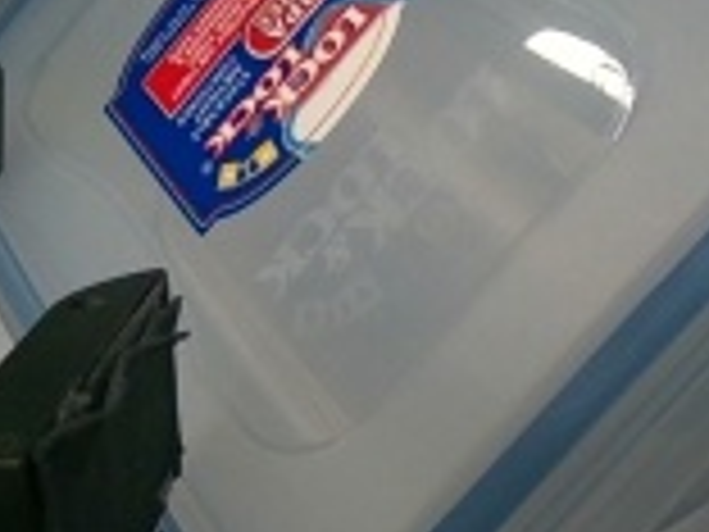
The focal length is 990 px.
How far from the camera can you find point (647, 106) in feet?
0.251

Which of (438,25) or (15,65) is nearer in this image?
(438,25)

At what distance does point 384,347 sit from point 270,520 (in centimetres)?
2.0

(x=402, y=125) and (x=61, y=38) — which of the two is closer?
(x=402, y=125)

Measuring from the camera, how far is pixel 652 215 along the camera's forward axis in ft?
0.251

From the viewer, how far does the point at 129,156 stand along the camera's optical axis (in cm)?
11.1

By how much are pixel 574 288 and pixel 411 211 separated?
1.6cm

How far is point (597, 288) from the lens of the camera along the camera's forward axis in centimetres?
8.3

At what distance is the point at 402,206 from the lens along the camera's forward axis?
3.41 inches

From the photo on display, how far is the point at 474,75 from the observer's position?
8.7 centimetres

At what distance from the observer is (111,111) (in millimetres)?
116

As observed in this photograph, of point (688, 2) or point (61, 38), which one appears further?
point (61, 38)

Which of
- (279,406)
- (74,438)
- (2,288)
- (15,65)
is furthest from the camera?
(15,65)

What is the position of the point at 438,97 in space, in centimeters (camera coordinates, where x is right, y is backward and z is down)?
(0.8, -8.8, -1.5)

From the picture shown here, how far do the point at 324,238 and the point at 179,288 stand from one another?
18 millimetres

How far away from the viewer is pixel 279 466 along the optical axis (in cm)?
9.0

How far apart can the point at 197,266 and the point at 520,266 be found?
0.032m

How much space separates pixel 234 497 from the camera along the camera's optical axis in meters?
0.088

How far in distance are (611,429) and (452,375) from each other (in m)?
0.017

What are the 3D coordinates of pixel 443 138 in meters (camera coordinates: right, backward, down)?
(0.008, -0.087, -0.011)

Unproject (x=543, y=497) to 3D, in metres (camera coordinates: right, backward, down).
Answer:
(0.016, -0.084, 0.020)

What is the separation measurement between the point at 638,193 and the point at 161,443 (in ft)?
0.145

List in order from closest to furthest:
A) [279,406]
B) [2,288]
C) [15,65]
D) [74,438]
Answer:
1. [74,438]
2. [279,406]
3. [2,288]
4. [15,65]
